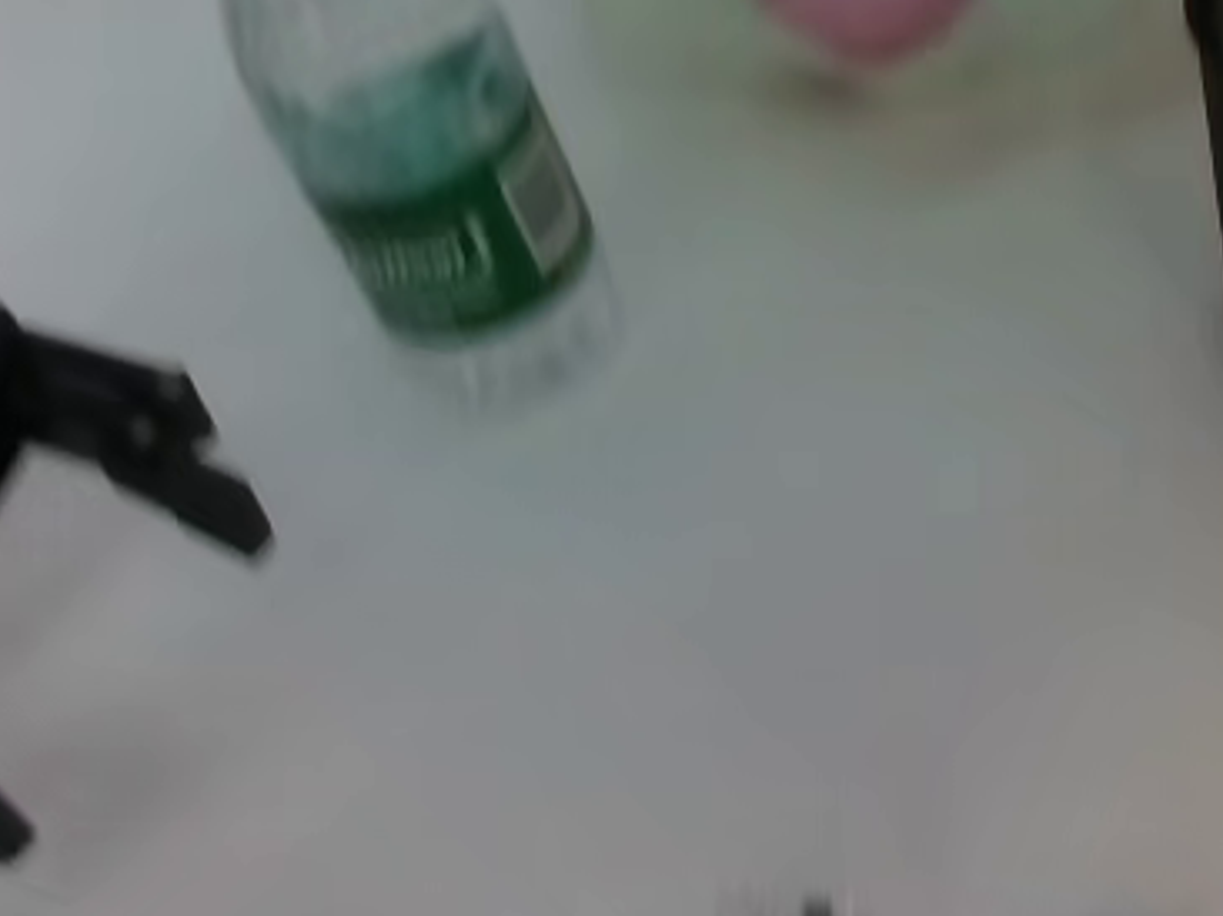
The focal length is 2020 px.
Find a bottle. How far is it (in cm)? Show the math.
Location: (395, 98)
Edge pixels: (261, 124), (500, 4)
Size in the image = √((500 - 261)² + (124 - 4)²) = 267 px
Physical size ≈ 5.9 cm
Depth = focal length · physical size / size in the image = 2020 · 5.9 / 267 = 44.6 cm
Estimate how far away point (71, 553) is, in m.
0.501
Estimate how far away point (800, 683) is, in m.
0.421
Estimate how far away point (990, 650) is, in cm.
41.5
